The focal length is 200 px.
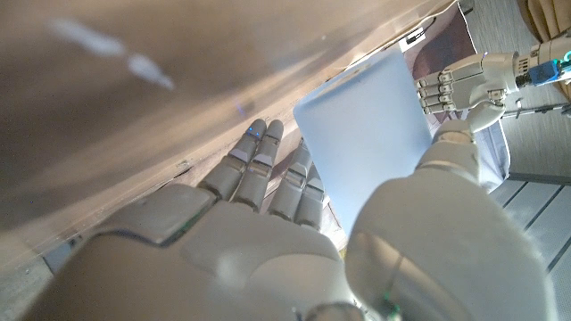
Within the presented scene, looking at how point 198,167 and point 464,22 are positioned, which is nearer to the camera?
point 198,167

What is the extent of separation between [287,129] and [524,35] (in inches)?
78.66

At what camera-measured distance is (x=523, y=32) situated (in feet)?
4.727

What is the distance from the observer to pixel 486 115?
36.7 cm

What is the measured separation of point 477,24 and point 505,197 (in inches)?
55.10

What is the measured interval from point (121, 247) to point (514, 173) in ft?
9.673

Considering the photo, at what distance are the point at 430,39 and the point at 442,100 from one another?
0.703 m

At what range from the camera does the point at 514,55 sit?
33.1cm

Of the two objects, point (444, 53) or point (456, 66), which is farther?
point (444, 53)

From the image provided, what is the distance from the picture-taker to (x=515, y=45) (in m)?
1.488

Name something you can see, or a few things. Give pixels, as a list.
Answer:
- cup (366, 144)

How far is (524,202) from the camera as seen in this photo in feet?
5.581

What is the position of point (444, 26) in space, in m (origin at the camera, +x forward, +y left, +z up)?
(0.899, -0.706, 0.592)

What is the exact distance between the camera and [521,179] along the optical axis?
191.3 centimetres

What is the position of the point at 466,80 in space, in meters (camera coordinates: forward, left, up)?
(0.379, -0.338, 0.153)

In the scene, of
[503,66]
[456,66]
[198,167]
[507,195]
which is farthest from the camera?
[507,195]

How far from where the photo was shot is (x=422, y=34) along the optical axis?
0.788 meters

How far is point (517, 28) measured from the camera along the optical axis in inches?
57.07
